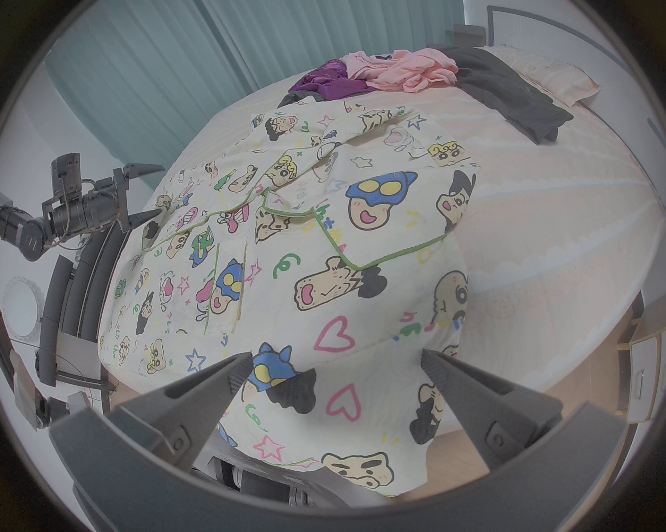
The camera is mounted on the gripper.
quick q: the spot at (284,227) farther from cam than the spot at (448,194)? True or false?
true
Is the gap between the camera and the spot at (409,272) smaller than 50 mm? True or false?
false
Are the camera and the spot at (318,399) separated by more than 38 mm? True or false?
true
